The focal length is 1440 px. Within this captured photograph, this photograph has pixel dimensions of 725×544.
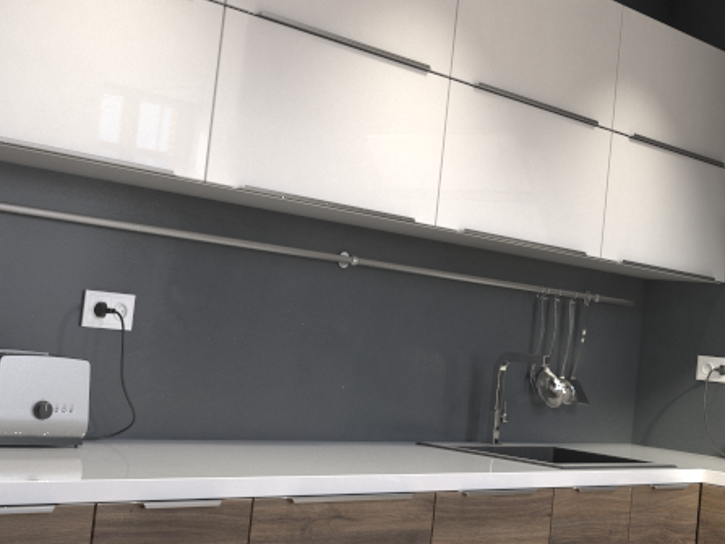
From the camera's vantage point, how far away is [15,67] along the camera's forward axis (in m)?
2.78

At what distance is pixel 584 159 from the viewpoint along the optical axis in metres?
4.31

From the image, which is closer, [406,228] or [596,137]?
[406,228]

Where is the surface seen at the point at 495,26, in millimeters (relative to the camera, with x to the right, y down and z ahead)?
(367, -676, 3934)

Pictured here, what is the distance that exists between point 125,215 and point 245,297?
451 mm

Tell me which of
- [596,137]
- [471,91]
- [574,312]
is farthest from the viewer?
[574,312]

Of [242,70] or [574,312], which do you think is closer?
[242,70]

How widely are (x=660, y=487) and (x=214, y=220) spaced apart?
1.53m

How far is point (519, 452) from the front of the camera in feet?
14.6

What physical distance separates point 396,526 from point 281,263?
849 millimetres

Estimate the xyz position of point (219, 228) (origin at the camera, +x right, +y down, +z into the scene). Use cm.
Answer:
(-36, -11, 364)

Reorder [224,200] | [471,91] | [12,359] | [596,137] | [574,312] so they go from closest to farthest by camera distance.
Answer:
[12,359], [224,200], [471,91], [596,137], [574,312]

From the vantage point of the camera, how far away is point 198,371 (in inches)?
142

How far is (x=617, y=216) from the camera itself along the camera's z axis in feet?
14.6

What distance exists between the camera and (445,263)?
14.2 ft

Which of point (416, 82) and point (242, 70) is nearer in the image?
point (242, 70)

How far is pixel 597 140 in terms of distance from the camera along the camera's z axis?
14.3ft

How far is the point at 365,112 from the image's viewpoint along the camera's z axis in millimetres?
3550

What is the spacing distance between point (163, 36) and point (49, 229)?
0.53m

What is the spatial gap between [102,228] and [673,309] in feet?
8.16

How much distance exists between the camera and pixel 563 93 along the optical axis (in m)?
4.20

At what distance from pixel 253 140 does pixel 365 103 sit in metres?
0.40

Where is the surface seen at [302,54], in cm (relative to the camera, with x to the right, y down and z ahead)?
(-14, -51, 337)
